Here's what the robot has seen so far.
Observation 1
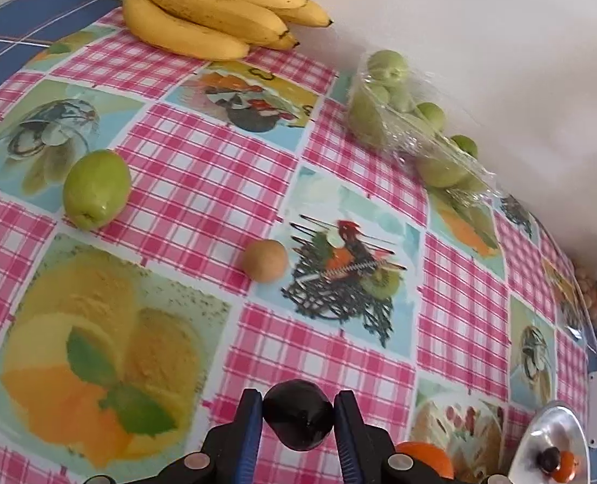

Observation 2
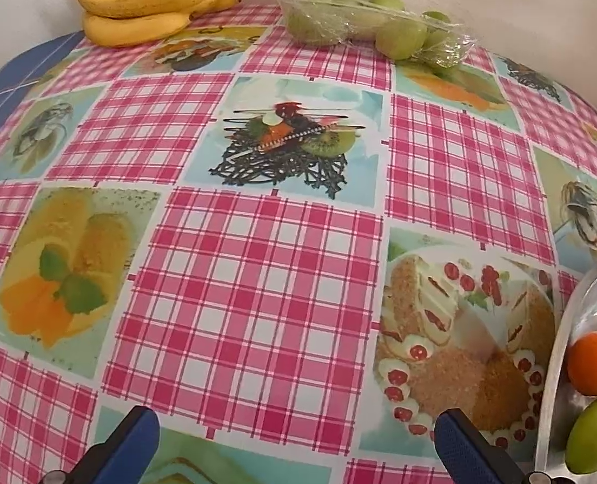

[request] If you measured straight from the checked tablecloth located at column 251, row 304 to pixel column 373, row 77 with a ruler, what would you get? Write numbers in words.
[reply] Twenty-one centimetres
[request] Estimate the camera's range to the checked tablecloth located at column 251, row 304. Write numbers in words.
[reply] Fifteen centimetres
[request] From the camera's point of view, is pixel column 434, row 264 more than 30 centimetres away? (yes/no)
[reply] No
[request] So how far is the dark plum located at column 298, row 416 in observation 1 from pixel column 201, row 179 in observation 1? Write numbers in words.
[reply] Sixteen centimetres
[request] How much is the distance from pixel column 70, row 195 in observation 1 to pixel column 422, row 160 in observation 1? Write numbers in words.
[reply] Twenty-eight centimetres
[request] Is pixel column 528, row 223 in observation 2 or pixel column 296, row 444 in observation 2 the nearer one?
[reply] Pixel column 296, row 444 in observation 2
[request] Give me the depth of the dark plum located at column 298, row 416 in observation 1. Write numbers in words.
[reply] Ten centimetres
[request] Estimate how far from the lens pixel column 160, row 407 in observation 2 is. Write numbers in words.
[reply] Twelve centimetres
